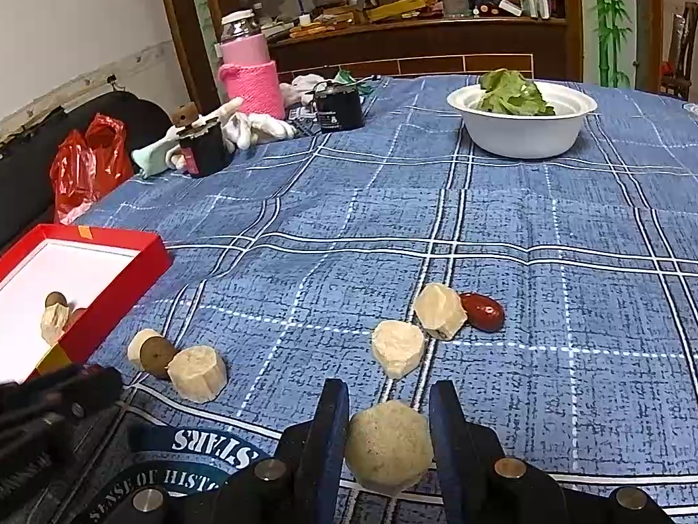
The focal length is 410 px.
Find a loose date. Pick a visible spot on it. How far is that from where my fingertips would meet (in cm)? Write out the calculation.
Where the fingertips would meet: at (389, 399), depth ≈ 12.9 cm
Loose date: at (483, 311), depth ≈ 20.2 cm
Ahead = object depth − fingertip depth = 20.2 − 12.9 = 7.3 cm
Right of the fingertips ≈ 4.8 cm
Down from the fingertips ≈ -2.4 cm
Straight-line distance = √(ahead² + right² + down²) = √(7.3² + 4.8² + (-2.4)²) = 9.1 cm
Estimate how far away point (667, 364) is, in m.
0.171
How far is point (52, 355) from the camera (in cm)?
20.0
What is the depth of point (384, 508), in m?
0.144
